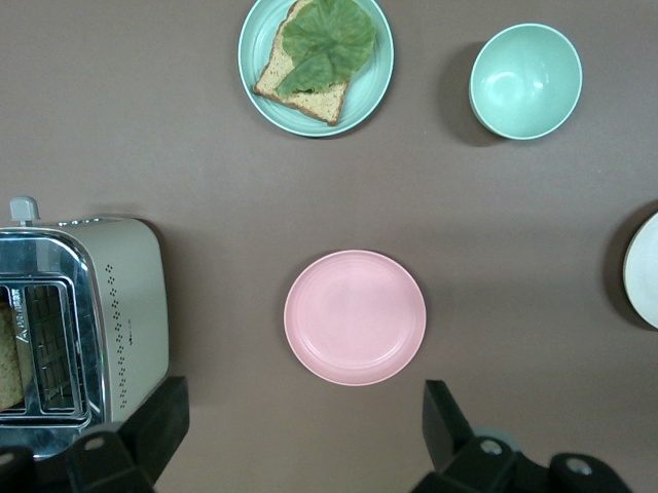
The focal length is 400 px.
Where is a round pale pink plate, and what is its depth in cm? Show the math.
Pixel: (355, 317)
Edges: (284, 317), (425, 317)
Span in pixels = 425 - 284 = 141 px
True span ~ 20.0 cm
Depth = focal length * true span / span in pixels = 400 * 20.0 / 141 = 56.7 cm
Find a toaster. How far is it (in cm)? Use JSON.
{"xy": [83, 295], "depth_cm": 40.1}
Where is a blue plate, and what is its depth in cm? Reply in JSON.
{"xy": [368, 86], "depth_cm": 52.6}
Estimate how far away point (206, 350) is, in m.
0.594
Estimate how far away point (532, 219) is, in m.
0.558
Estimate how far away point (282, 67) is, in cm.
50.9
